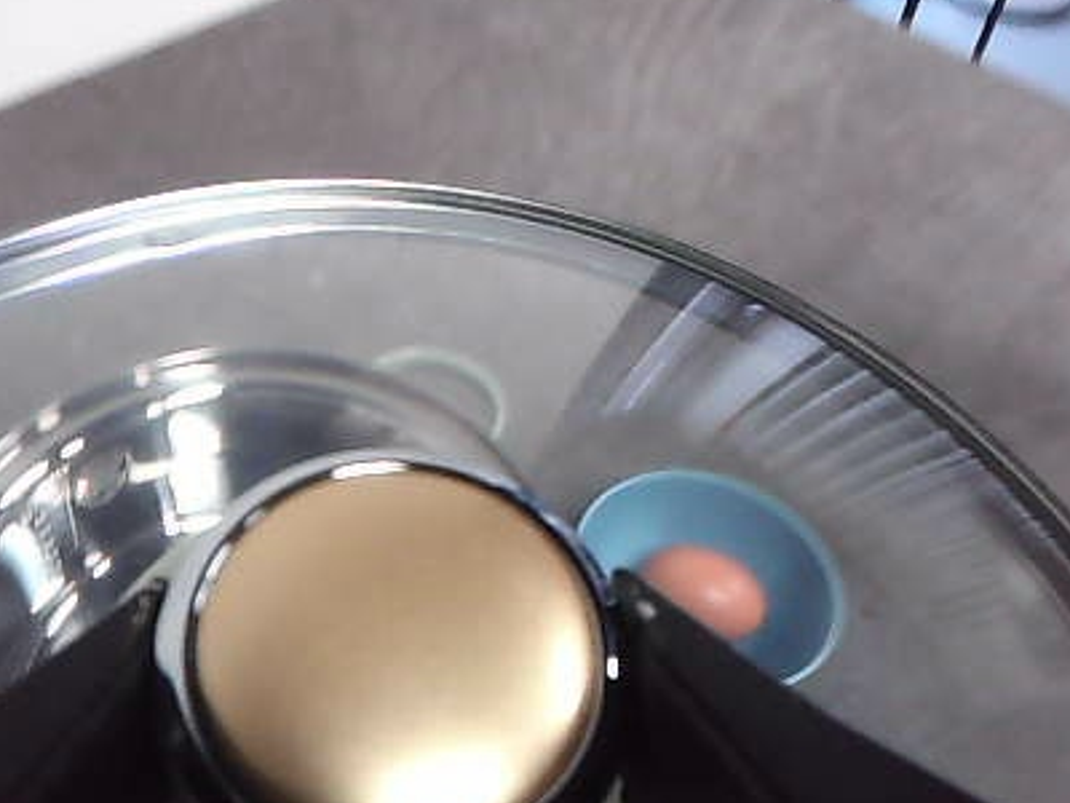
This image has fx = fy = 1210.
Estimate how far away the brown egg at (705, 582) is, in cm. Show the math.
Actual size ≈ 5.6 cm
Edges: (659, 551), (764, 621)
Size in the image = √((764 - 659)² + (621 - 551)²) = 126 px
Depth = focal length · actual size / size in the image = 1210 · 5.6 / 126 = 53.8 cm
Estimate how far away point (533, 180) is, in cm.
84.0
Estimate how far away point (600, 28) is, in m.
0.991
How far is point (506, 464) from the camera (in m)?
0.212
